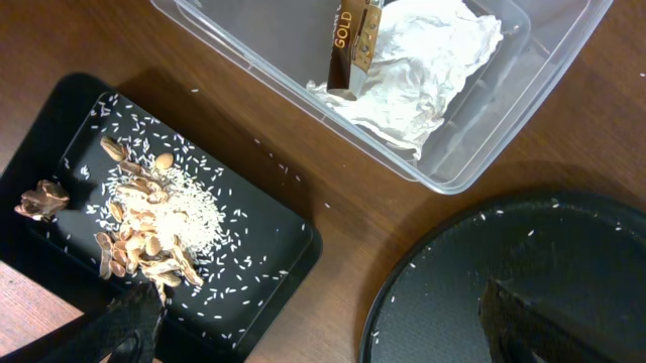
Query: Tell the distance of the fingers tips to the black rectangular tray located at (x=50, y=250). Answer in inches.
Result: Approximately 14.2 in
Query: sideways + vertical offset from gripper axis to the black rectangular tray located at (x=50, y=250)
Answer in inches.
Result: 10.8 in to the left, 5.3 in down
